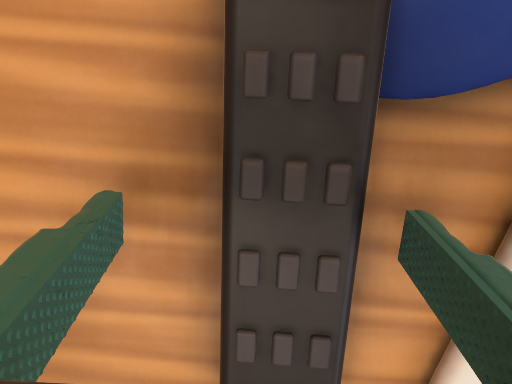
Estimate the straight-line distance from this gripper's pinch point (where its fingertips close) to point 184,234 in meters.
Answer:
0.043

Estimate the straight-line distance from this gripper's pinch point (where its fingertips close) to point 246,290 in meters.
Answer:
0.030

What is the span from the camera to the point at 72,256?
0.145m

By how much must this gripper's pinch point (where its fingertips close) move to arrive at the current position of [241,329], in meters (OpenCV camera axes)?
(-0.010, 0.048, 0.010)

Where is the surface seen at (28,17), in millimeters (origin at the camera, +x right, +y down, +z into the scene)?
(-95, -73, 199)

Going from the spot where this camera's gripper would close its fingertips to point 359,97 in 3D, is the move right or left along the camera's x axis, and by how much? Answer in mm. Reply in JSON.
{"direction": "right", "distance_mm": 34}

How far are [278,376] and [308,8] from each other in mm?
164

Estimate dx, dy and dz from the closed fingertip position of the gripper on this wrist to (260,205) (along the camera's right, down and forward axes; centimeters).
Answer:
(-0.1, -0.9, -1.1)

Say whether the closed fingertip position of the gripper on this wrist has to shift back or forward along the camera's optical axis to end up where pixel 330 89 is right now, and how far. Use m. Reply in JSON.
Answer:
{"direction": "back", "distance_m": 0.030}

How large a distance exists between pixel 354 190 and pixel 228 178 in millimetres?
51

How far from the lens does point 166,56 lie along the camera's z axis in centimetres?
20.4

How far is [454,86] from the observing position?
197mm

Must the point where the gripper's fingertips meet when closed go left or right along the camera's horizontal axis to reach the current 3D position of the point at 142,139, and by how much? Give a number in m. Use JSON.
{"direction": "left", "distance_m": 0.054}

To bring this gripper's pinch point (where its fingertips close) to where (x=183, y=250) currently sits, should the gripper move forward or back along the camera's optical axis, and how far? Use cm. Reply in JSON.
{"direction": "forward", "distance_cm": 2.3}

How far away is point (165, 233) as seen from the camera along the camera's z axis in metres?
0.228

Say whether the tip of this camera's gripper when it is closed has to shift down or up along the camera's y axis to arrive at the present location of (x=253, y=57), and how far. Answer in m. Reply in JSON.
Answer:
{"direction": "up", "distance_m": 0.063}

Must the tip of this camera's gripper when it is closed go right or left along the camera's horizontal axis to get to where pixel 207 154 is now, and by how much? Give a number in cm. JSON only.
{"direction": "left", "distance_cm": 2.5}

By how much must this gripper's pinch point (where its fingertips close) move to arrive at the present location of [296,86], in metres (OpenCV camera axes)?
(0.011, -0.053, -0.034)

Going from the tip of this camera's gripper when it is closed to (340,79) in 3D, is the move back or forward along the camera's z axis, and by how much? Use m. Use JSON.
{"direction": "back", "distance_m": 0.036}

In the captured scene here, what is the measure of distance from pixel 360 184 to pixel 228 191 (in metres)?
0.053
